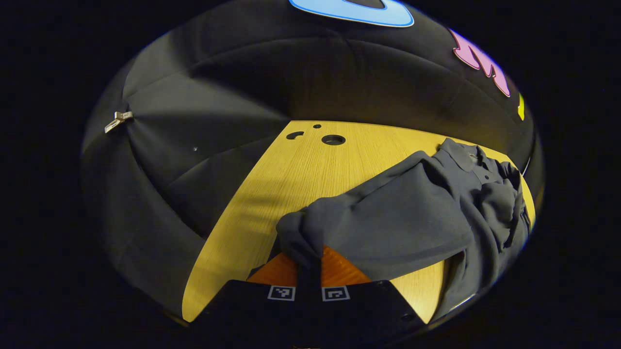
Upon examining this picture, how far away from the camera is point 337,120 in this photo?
425mm

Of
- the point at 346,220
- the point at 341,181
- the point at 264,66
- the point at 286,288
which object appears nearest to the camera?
the point at 286,288

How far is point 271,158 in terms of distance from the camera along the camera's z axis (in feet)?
0.97

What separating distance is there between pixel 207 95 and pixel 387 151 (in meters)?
0.48

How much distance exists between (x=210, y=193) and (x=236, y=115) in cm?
28.2

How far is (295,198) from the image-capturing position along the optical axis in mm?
208

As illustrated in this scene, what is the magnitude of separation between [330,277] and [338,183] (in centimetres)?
16.4

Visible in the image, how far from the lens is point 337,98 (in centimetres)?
35.1

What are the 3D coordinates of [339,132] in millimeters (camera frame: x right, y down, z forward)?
(74, -130, 367)

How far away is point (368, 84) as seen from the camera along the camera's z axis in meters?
0.29

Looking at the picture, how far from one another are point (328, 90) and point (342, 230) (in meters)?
0.36

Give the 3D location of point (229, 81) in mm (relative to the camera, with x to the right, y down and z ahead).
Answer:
(-216, -295, 300)

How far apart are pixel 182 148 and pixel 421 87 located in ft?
2.20

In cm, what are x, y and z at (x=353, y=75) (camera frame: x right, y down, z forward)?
(10.4, -27.5, 28.0)

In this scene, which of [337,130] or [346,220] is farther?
[337,130]

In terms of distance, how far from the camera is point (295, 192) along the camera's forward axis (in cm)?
21.9

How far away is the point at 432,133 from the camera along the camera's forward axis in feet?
1.22

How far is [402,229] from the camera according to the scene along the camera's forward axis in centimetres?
14.2

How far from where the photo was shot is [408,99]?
11.82 inches

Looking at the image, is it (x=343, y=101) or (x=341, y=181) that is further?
(x=343, y=101)

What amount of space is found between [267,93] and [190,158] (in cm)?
29.9

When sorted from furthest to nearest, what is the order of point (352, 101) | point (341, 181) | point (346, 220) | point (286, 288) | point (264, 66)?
point (352, 101) > point (264, 66) > point (341, 181) > point (346, 220) > point (286, 288)

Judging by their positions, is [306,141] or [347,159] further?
[306,141]
